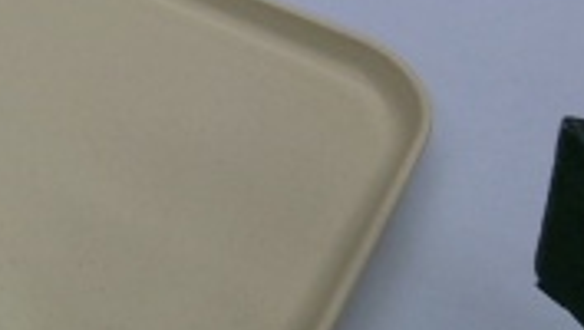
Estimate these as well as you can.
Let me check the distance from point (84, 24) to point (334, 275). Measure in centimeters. 11.9 centimeters
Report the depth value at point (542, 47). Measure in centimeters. 26.9 centimeters
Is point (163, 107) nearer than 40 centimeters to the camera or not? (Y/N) Y
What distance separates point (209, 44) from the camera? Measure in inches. 9.3 inches
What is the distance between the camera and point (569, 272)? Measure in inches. 3.7 inches
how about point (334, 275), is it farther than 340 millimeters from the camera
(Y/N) N
